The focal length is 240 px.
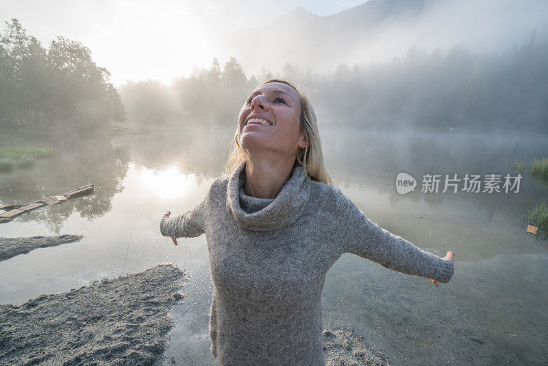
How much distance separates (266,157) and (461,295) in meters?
4.47

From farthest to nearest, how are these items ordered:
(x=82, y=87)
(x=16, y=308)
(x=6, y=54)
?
1. (x=82, y=87)
2. (x=6, y=54)
3. (x=16, y=308)

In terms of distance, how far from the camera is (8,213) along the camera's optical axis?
20.5 ft

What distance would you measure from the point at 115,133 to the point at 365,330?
46631mm

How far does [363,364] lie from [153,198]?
24.0 ft

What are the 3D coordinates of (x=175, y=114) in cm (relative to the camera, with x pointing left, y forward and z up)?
(2564, 6262, 1796)

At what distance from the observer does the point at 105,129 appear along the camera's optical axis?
129ft

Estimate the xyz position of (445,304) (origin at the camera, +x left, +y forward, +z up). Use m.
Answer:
(-2.64, 3.70, -1.87)

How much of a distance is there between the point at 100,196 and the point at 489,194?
48.0 ft

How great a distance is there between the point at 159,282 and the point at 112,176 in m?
9.05

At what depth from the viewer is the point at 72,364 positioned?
2.32 meters

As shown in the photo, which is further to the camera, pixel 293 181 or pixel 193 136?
pixel 193 136

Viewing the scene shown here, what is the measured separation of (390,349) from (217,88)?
228 ft

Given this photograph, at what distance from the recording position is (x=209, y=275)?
4.12 metres

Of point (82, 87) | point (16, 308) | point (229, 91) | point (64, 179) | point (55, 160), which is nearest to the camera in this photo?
point (16, 308)

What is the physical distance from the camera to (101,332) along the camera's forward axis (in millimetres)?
2738

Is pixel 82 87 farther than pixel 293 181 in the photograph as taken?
Yes

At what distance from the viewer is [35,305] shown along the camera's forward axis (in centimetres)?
321

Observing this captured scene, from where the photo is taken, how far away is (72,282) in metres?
3.77

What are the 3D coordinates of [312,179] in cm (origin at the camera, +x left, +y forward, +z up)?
(-25, 157, 2)

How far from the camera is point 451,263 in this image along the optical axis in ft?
4.69

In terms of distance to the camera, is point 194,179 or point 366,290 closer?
point 366,290

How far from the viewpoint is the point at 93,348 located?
249cm
